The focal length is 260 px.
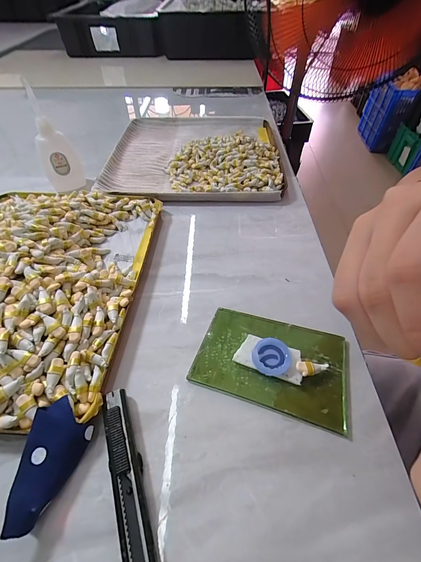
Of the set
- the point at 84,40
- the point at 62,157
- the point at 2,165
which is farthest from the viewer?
the point at 84,40

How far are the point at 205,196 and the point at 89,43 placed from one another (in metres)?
0.779

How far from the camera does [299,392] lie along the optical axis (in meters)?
0.177

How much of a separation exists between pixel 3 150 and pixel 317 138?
1.727m

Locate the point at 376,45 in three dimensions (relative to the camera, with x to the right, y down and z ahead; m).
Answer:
(0.344, -0.485, 0.545)

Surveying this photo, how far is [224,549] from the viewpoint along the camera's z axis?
5.26 inches

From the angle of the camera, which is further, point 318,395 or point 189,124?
point 189,124

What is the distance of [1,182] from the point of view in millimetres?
365

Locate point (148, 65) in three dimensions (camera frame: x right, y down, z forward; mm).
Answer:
(-179, -621, 761)

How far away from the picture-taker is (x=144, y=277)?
0.248 m

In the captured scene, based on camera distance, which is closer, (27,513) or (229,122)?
(27,513)

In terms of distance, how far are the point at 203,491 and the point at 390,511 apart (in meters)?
0.102

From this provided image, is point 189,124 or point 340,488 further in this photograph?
point 189,124

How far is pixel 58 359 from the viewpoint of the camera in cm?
17.9

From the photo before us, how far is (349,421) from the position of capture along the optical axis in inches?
6.72

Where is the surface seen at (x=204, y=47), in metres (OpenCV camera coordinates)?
(-0.015, -0.615, 0.695)

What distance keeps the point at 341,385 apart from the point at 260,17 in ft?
2.179

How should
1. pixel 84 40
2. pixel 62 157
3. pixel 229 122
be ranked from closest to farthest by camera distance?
pixel 62 157 → pixel 229 122 → pixel 84 40

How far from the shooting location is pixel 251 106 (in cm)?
57.1

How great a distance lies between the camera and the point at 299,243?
0.279m

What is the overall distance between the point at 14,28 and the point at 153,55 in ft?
2.616

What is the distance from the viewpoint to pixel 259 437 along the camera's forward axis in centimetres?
16.6

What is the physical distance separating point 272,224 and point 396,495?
0.240 meters
